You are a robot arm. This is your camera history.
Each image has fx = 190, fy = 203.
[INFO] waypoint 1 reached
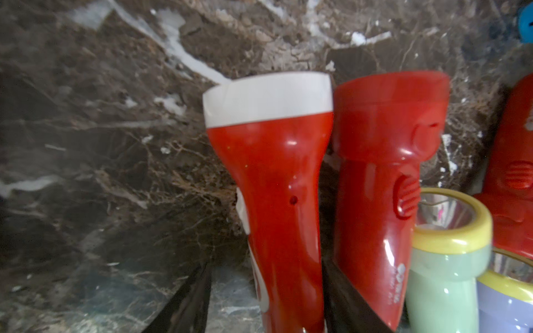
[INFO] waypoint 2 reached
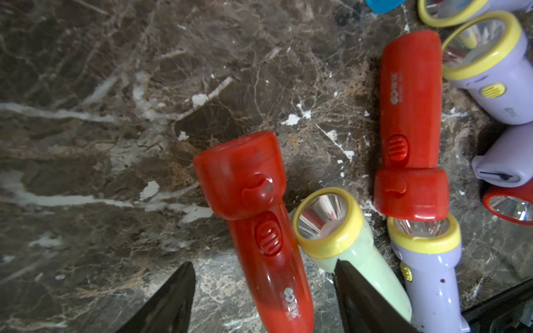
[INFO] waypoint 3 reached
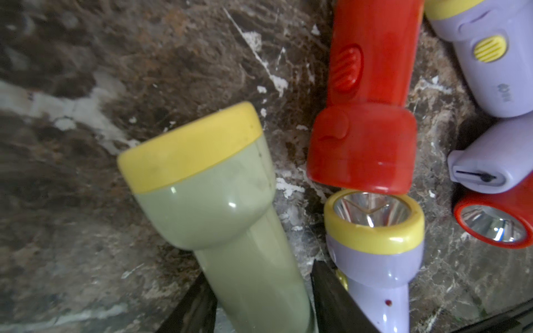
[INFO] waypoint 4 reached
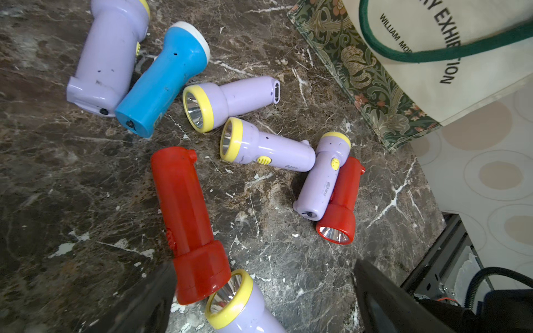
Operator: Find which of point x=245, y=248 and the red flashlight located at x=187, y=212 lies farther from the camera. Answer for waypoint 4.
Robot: point x=245, y=248
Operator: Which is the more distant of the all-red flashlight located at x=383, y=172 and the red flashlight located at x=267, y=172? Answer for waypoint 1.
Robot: the all-red flashlight
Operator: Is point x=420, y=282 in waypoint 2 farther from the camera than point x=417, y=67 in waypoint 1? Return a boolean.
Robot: true
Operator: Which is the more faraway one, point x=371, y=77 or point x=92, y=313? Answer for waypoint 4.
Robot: point x=371, y=77
